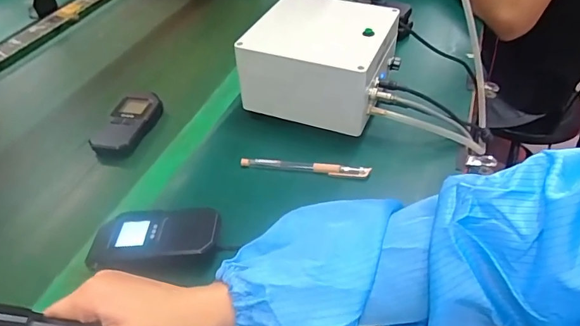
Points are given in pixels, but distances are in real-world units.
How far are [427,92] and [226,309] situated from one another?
437 millimetres

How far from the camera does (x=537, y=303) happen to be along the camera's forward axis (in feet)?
0.95

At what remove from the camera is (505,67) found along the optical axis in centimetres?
84.2

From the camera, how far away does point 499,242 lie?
0.32 meters

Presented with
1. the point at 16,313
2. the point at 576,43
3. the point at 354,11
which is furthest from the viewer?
the point at 576,43

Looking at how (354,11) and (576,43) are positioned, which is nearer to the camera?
(354,11)

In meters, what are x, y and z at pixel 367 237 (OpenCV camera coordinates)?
(0.064, 0.061, 0.356)

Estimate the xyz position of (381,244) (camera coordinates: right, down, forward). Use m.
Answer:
(0.074, 0.066, 0.348)

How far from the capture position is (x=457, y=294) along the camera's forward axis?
31.8 centimetres

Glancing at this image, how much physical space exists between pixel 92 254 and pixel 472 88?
1.708 ft

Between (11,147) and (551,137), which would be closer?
(11,147)

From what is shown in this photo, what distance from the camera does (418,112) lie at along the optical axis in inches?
20.62

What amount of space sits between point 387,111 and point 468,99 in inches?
6.81

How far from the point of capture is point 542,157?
0.32 metres

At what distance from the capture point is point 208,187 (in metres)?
0.49

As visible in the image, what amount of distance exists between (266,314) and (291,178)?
0.20m

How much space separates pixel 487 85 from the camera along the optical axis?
0.61 metres

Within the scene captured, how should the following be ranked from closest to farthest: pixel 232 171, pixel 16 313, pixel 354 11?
pixel 16 313 → pixel 232 171 → pixel 354 11

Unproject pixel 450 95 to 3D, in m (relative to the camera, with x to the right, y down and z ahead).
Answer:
(0.232, -0.097, 0.624)

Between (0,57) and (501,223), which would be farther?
(0,57)

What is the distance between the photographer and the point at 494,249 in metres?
0.32

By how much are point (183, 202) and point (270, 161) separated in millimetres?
108

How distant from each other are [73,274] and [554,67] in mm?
898
